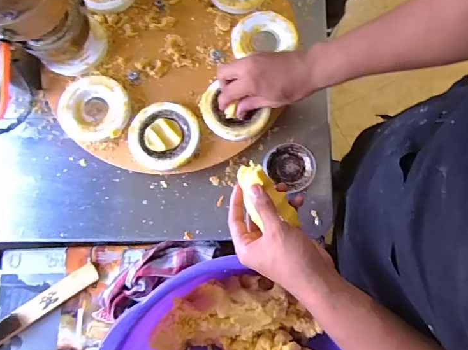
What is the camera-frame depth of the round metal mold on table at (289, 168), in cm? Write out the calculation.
Opposite edges: (273, 148), (308, 186)
Actual size across the line of sight ≈ 8.2 cm
Size in the image = √((308 - 273)² + (186 - 148)²) = 52 px
Focal length ≈ 370 px
Depth = focal length · actual size / size in the image = 370 · 8.2 / 52 = 58.3 cm
